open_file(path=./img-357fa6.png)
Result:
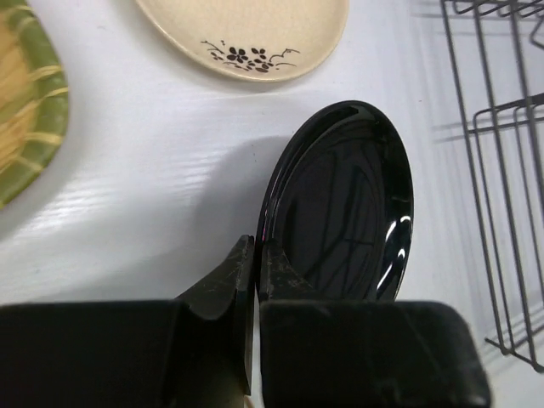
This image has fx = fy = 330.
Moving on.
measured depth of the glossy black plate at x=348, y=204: 194 mm.
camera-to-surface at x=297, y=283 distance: 93 mm.
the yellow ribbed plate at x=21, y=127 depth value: 140 mm.
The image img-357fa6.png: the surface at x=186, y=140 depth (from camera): 196 mm.
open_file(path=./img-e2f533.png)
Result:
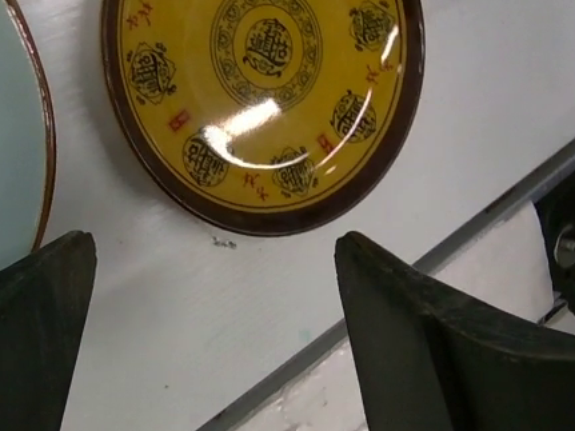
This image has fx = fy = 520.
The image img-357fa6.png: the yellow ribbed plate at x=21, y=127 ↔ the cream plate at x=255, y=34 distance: 145 mm.
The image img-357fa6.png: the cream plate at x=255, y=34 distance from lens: 216 mm.
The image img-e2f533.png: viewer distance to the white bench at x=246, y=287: 236 mm.
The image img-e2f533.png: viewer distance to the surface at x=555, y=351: 69 mm.
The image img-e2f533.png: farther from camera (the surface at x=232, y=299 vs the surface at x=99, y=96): The surface at x=232, y=299.
